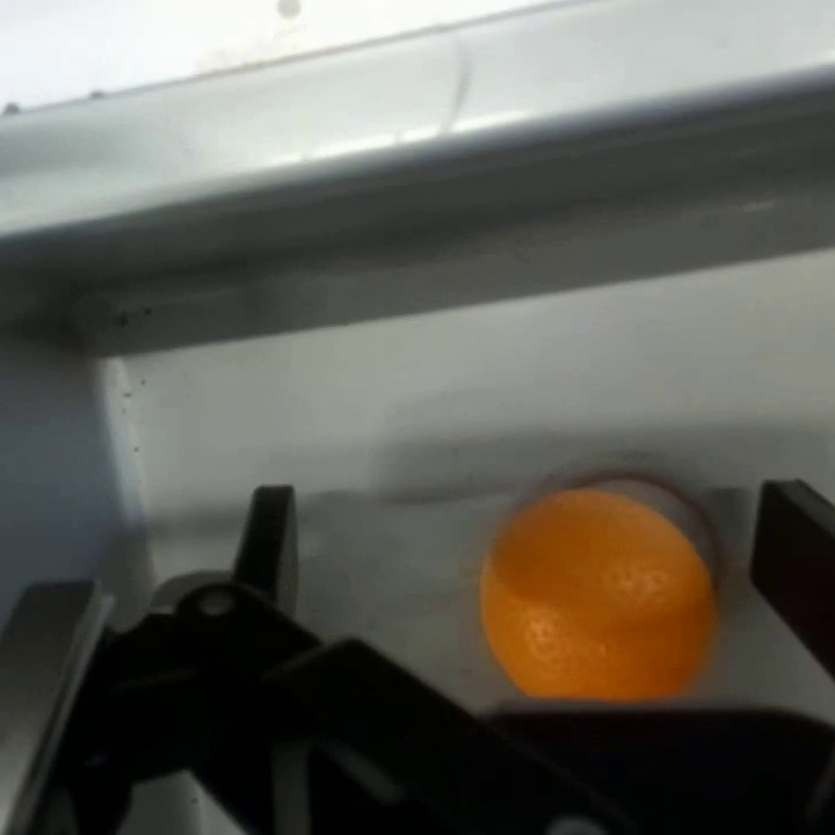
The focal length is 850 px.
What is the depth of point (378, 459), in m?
0.182
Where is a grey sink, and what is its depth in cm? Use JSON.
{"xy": [200, 157], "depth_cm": 10.7}
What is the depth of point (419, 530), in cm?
18.3
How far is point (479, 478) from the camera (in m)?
0.179
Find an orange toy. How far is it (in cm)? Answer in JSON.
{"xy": [596, 595], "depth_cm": 14.5}
